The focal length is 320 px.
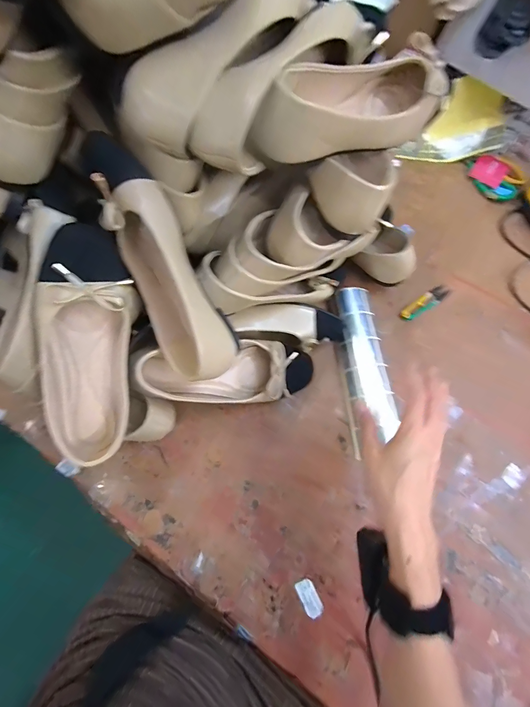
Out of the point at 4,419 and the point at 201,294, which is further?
the point at 4,419

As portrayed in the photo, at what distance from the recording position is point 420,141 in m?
0.64

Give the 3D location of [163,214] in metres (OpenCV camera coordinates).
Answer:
(-0.095, -0.129, 0.301)

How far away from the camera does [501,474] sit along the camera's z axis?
440mm

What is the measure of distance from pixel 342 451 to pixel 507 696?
1.018 feet

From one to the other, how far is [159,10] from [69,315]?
9.93 inches

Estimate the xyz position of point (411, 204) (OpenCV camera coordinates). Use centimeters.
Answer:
(26.7, -27.1, 59.1)

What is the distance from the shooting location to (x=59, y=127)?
0.29 metres

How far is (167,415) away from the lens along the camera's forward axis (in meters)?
0.42

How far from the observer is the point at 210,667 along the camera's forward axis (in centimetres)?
37.6

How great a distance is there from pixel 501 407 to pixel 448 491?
14.5 cm

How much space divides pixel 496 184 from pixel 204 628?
2.804 feet

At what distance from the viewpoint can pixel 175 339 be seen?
373mm

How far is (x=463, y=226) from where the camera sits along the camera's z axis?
0.58 metres

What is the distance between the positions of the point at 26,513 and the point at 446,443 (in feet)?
3.02

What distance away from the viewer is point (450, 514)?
42.6 centimetres

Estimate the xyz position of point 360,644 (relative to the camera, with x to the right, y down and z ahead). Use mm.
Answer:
(109, 333, 371)

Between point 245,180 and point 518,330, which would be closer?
point 245,180

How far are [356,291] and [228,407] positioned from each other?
0.854ft

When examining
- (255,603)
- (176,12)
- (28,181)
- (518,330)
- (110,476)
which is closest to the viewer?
(176,12)

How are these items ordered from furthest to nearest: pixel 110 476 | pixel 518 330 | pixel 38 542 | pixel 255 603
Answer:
1. pixel 38 542
2. pixel 518 330
3. pixel 110 476
4. pixel 255 603

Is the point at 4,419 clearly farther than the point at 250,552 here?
Yes

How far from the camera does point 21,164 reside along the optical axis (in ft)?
0.93
